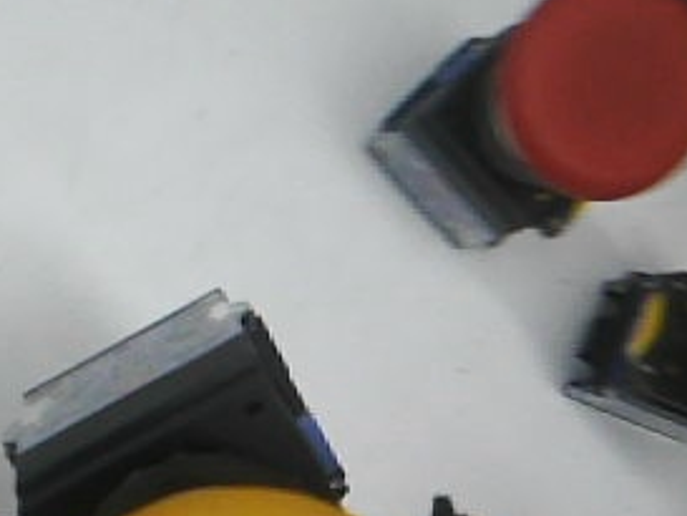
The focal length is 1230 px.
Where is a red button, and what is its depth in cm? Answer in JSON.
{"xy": [607, 74], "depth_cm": 20.6}
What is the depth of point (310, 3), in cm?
27.6
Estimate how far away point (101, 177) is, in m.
0.267
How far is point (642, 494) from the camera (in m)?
0.287
